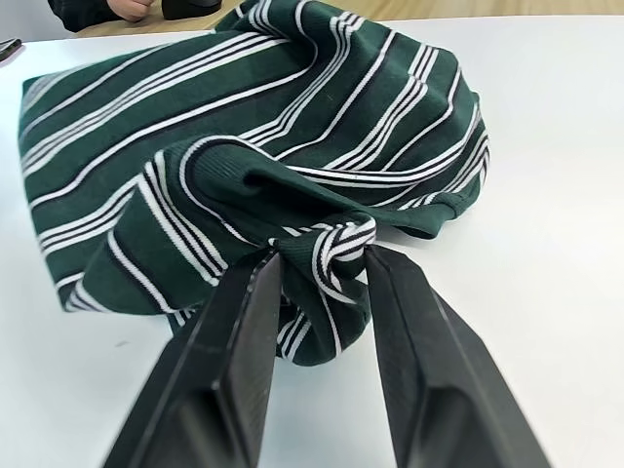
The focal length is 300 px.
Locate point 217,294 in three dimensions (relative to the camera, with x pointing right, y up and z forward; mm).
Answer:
(-22, -11, 67)

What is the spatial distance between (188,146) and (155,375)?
66mm

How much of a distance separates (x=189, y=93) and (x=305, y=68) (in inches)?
2.42

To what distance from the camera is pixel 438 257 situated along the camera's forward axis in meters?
0.14

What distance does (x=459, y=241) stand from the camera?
0.458ft

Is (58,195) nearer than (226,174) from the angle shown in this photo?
No

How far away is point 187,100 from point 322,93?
6.8 cm

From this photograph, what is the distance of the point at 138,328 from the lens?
148mm

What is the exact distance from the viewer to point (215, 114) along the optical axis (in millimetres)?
153

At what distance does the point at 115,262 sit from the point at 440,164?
14.4cm

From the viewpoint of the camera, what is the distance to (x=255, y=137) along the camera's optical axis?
0.15 meters

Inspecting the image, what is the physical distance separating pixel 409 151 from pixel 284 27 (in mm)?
90

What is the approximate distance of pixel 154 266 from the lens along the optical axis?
0.329ft

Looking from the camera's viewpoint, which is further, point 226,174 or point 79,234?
point 79,234

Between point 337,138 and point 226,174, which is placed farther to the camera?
point 337,138

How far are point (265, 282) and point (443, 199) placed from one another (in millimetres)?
105

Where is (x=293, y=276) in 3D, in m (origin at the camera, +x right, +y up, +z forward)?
(-0.007, -0.009, 0.095)

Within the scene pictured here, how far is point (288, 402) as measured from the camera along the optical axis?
11.2 cm

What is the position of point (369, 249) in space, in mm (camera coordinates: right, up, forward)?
(17, 0, 91)

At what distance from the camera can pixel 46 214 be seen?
14.1 centimetres

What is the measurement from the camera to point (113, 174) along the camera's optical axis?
14.2 centimetres
